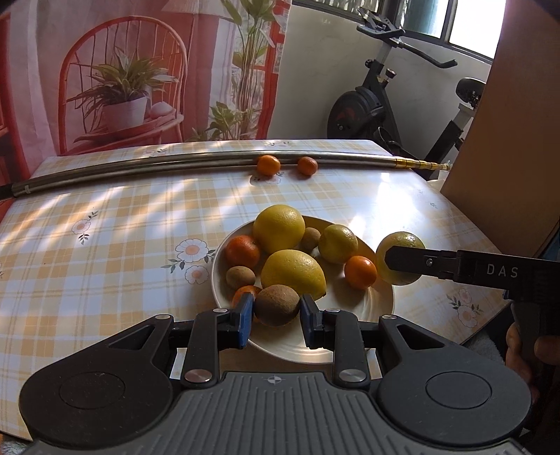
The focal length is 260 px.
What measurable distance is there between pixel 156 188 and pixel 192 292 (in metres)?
0.210

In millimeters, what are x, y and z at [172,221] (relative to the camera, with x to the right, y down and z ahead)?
(-138, -20, 332)

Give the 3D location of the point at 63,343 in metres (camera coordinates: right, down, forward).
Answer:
(-0.208, 0.105, 0.179)

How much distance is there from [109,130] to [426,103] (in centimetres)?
143.5

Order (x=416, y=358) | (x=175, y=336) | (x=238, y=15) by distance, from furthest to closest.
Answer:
(x=238, y=15) → (x=175, y=336) → (x=416, y=358)

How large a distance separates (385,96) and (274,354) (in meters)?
1.288

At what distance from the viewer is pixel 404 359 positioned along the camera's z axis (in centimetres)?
6.3

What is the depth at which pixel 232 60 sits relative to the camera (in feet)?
2.547

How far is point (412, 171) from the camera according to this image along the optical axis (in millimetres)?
597

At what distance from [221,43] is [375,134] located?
0.673 m

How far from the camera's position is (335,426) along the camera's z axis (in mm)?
43

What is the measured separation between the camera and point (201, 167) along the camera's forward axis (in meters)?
0.434

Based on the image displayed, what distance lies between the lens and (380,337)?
0.088 m

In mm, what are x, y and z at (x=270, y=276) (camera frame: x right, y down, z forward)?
(-5, 35, 229)

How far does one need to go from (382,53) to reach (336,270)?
1257mm

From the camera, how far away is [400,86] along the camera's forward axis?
1.190m

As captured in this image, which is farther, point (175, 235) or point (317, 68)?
point (317, 68)

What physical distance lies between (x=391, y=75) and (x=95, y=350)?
1.368 m

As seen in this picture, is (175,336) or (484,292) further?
(484,292)

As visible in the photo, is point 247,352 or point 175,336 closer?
point 175,336

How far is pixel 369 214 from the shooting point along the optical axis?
0.414 meters

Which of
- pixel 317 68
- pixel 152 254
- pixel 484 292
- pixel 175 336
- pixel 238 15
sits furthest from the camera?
pixel 317 68

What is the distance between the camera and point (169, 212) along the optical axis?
34.4 centimetres
